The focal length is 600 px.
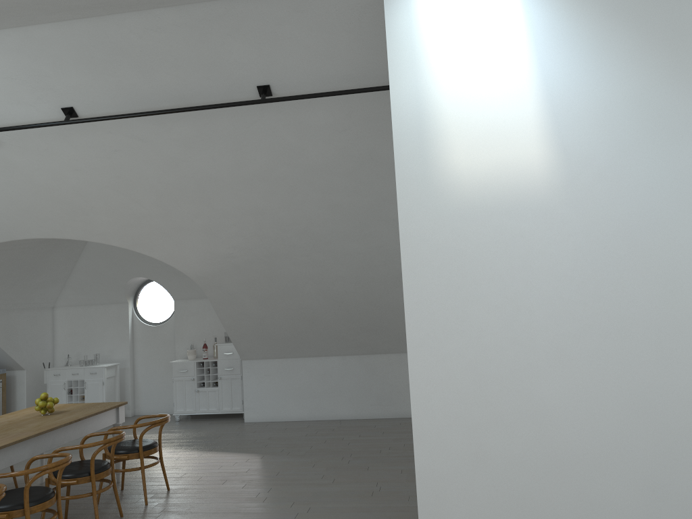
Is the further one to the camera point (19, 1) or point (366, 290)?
point (366, 290)

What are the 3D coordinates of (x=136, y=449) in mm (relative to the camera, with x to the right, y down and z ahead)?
(-1917, 1902, 5472)

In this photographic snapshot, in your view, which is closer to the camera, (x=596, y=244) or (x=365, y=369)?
(x=596, y=244)

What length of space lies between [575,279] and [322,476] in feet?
11.8

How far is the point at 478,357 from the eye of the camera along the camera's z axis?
3525 millimetres

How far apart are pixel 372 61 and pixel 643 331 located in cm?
303

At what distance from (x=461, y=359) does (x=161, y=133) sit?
3749 mm

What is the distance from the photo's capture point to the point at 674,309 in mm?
3389

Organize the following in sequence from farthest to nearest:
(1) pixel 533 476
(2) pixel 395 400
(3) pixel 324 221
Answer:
(2) pixel 395 400
(3) pixel 324 221
(1) pixel 533 476

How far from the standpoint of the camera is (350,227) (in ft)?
21.9

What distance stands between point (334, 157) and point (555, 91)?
8.83ft

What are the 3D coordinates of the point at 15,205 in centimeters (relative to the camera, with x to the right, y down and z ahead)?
(-366, -40, 662)

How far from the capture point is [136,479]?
20.4 feet

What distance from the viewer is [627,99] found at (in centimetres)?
352

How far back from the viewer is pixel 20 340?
30.8ft

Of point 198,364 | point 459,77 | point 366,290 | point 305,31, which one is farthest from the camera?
point 198,364

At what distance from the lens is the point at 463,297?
357 cm

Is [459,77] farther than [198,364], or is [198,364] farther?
[198,364]

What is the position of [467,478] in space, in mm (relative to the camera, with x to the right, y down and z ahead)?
(708, 1377, 3478)

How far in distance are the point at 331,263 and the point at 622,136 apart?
415 centimetres

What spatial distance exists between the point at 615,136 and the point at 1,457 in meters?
4.84

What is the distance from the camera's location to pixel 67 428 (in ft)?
17.4

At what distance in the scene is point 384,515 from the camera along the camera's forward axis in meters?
4.78
